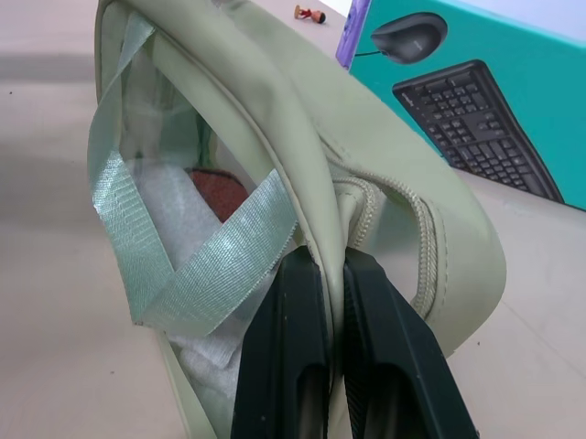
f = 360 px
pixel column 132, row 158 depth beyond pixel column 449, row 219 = 92 millimeters
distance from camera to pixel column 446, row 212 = 100 millimeters
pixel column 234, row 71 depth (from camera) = 110 millimeters
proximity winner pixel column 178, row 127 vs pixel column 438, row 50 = pixel column 178, row 127
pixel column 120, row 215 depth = 176 millimeters
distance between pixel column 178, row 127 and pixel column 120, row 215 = 58 millimeters
